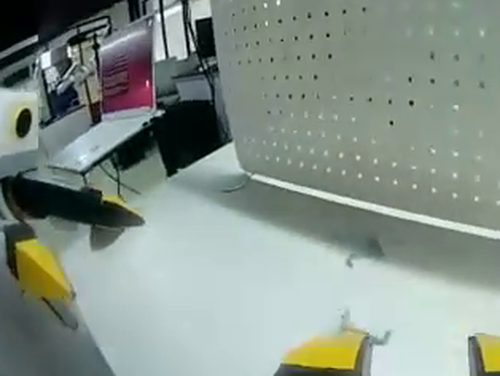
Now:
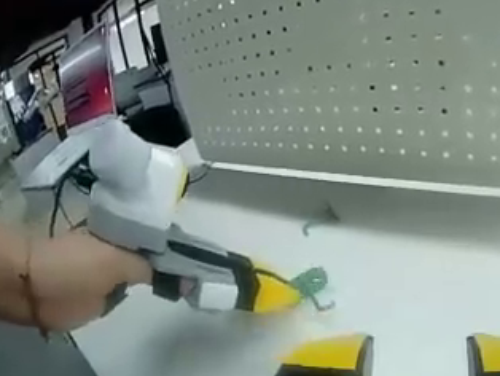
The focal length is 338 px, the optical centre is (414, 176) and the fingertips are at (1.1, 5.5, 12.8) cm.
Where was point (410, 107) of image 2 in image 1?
[455, 147]
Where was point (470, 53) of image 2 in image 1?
out of view
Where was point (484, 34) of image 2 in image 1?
out of view
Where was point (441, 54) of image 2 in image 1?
[497, 100]
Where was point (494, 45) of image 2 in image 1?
out of view
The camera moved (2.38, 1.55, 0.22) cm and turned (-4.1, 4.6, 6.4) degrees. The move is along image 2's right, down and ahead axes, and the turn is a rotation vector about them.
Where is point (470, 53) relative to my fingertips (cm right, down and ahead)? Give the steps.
Same point in image 1: out of view, so can't triangulate
Estimated depth ≈ 30.0 cm
Right of the camera ≈ 5.3 cm
Down from the camera ≈ -11.6 cm
Offset = (right, down, depth) - fingertips = (5.3, -11.6, 30.0) - (1.1, 5.5, 12.8) = (4.2, -17.1, 17.2) cm
Is that point where the fingertips would close? no
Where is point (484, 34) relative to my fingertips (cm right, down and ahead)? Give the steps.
Same point in image 1: out of view, so can't triangulate
Estimated depth ≈ 28.6 cm
Right of the camera ≈ 6.5 cm
Down from the camera ≈ -13.1 cm
Offset = (right, down, depth) - fingertips = (6.5, -13.1, 28.6) - (1.1, 5.5, 12.8) = (5.4, -18.6, 15.8) cm
Is that point where the fingertips would close? no
